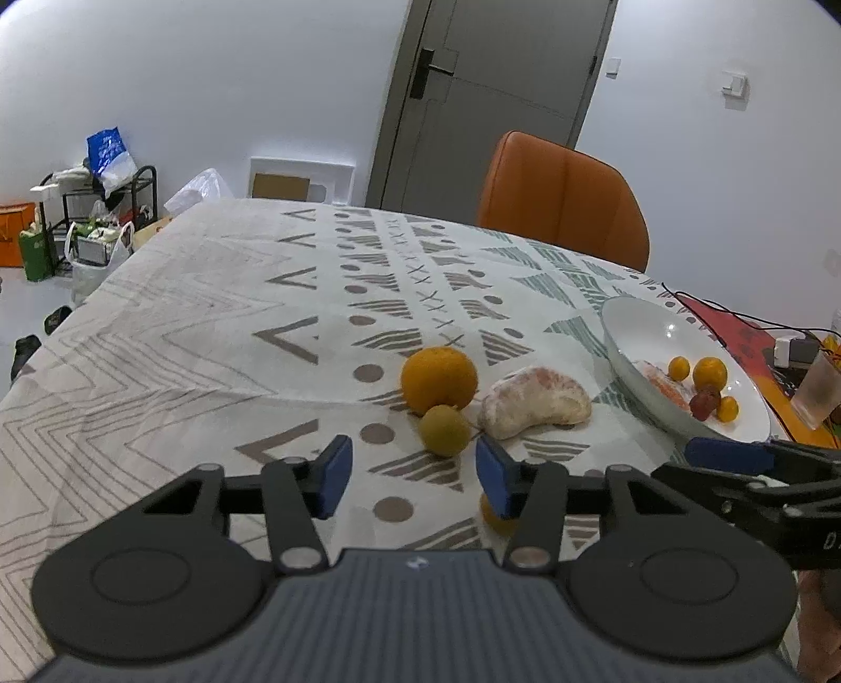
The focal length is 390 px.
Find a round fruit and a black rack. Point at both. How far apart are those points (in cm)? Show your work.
Round fruit: pixel (439, 375), depth ≈ 20.6 cm
Black rack: pixel (138, 181), depth ≈ 127.9 cm
Gap across the image ≈ 145.4 cm
Depth gap = 127.9 − 20.6 = 107.3 cm
Total distance = √(gap across the image² + depth gap²) = √(145.4² + 107.3²) = 180.7 cm
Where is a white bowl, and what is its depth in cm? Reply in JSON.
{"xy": [640, 330], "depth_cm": 35.1}
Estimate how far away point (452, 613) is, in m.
0.045
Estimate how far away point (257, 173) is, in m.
1.430
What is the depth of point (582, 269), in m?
0.501
